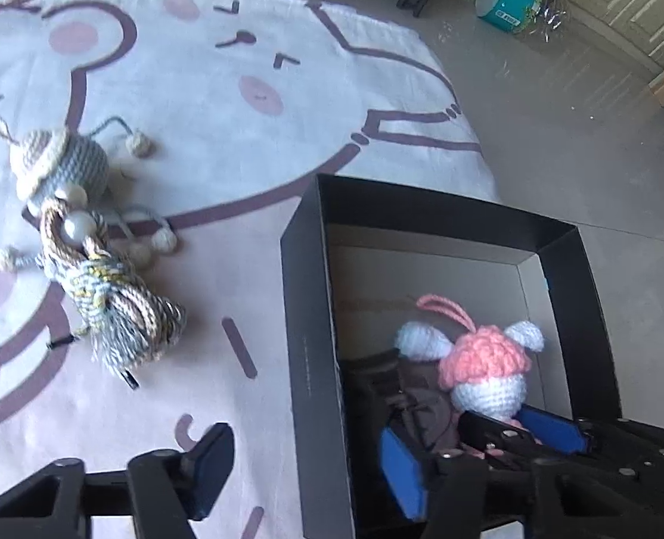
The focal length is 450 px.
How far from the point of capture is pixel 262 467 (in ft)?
0.684

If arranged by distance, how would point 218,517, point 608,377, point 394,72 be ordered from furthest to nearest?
point 394,72 → point 608,377 → point 218,517

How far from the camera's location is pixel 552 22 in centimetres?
86.5

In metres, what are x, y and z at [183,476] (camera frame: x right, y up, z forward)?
(-0.035, -0.048, 0.092)

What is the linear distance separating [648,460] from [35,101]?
42.4cm

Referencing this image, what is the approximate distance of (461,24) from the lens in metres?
0.867

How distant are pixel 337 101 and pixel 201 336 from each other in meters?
0.221

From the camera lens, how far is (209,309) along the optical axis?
0.772 ft

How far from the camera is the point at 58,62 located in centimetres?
27.7

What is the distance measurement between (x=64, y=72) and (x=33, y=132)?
12.3cm

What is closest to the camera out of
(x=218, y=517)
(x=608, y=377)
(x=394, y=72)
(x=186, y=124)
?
(x=218, y=517)

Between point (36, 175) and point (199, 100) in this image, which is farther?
point (199, 100)

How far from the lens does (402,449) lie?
0.111m

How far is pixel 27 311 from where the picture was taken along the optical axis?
199mm

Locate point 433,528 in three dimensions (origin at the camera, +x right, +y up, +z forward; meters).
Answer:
(0.018, -0.044, 0.065)

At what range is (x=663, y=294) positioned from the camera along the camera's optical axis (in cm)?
75.3

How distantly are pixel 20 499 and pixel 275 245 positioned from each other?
0.700 feet

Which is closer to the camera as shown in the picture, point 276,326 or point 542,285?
point 276,326

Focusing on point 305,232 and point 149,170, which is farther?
point 149,170

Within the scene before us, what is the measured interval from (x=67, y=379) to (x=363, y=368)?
0.528ft

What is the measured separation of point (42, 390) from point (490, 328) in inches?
9.64

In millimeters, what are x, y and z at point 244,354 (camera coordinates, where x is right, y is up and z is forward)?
(-47, -45, 232)

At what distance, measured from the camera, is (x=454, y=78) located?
29.24 inches
